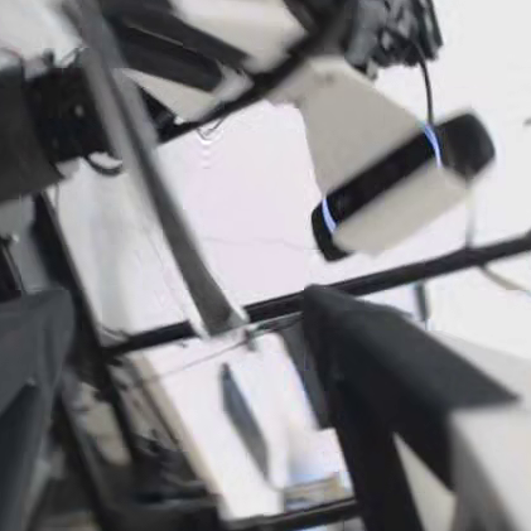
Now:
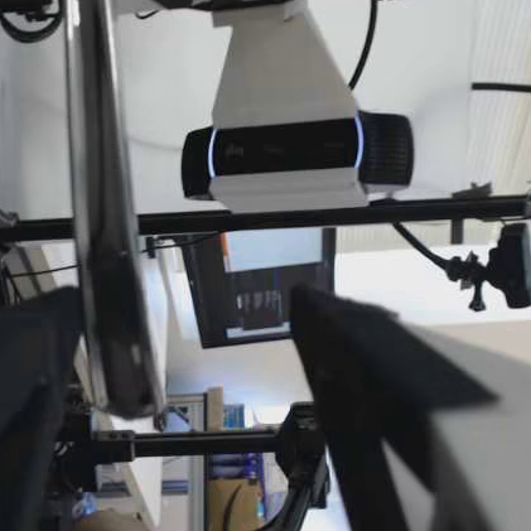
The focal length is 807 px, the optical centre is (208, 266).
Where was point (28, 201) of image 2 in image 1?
[132, 316]
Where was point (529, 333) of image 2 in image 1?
out of view
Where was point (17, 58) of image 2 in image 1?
[104, 193]
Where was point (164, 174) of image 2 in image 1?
[251, 268]
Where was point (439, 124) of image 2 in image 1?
[502, 171]
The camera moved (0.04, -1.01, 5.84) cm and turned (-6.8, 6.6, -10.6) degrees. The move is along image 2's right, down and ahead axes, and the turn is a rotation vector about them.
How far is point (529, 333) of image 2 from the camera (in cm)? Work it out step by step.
In image 1: out of view, so can't triangulate
Depth: about 236.9 cm
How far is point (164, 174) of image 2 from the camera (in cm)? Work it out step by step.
In image 1: (251, 268)
Lens distortion: small
Without the rotation = (251, 268) rotated by (6.8, -6.6, 10.6) degrees = (166, 172)
Parallax in x = 166 - 164 = 2 px, too small to triangulate
Depth: about 105.8 cm
